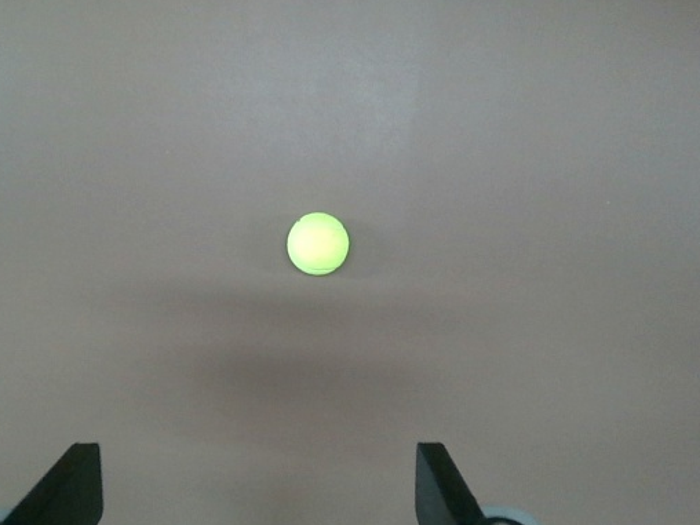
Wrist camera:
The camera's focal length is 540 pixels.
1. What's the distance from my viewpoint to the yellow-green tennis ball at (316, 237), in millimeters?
556 millimeters
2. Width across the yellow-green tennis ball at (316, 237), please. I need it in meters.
0.064 meters
